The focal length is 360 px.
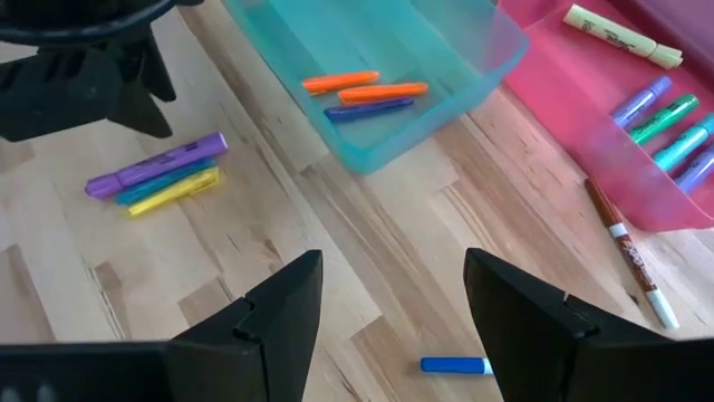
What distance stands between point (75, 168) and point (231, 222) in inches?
6.10

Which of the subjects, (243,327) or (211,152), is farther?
(211,152)

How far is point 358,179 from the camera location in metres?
0.327

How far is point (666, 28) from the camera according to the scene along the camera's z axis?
0.370 metres

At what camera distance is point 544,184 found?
1.079 feet

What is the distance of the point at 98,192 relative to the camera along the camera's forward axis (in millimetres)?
302

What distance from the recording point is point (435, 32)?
384 millimetres

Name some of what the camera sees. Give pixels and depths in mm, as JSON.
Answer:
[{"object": "small blue cap", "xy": [452, 365], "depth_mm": 268}, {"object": "loose marker", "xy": [625, 251], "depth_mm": 304}]

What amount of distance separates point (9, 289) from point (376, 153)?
1.026ft

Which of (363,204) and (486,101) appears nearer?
(363,204)

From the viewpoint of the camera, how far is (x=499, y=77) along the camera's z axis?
305 millimetres

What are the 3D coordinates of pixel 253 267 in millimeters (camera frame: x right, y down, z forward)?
(-91, 55, 299)

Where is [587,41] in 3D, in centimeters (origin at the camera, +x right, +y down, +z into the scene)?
(23.9, -17.0, 38.1)

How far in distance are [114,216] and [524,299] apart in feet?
1.124

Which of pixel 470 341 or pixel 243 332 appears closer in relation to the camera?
pixel 243 332

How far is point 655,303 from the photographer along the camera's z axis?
0.292m

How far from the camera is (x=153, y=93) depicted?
286mm

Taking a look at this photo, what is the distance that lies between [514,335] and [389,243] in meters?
0.231
